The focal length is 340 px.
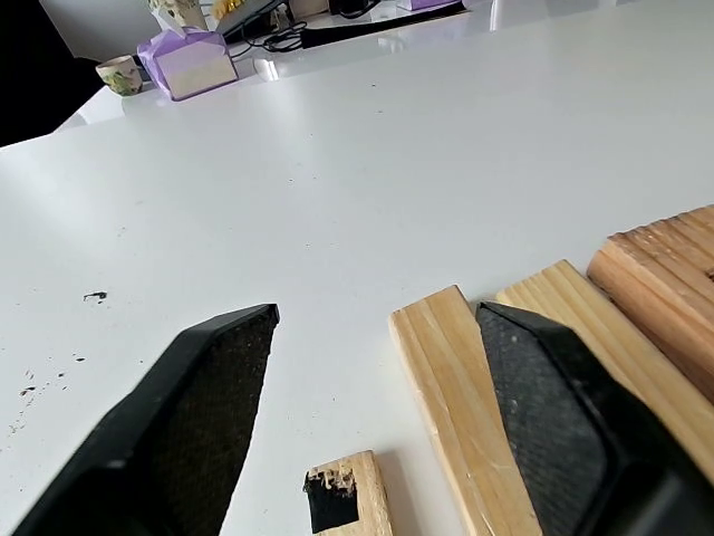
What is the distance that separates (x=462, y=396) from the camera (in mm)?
137

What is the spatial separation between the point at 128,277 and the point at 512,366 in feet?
0.839

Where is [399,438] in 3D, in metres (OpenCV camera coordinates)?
(0.013, 0.059, 0.135)

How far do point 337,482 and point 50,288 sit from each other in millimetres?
252

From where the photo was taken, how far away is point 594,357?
2.45 inches

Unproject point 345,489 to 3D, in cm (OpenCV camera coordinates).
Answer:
(-0.8, 7.1, 12.1)

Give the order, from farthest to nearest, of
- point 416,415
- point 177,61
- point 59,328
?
point 177,61
point 59,328
point 416,415

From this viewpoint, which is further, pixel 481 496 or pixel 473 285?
pixel 473 285

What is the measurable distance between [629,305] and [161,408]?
0.591 feet

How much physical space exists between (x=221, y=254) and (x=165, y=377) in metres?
0.198

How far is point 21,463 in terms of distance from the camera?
5.88 inches

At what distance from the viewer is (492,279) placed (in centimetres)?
18.8

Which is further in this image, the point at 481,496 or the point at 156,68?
the point at 156,68

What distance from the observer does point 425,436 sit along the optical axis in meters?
0.136

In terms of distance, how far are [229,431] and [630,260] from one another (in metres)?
0.169

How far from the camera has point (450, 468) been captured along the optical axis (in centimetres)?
12.0

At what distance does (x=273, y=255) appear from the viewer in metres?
0.232

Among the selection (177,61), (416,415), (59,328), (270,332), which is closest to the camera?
(270,332)

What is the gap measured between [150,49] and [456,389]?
710 millimetres

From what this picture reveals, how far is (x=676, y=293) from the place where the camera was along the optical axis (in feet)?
0.434

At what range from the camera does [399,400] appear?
146 millimetres

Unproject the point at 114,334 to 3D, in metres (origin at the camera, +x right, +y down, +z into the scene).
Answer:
(-0.149, 0.027, 0.199)

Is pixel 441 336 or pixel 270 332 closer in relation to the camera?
pixel 270 332
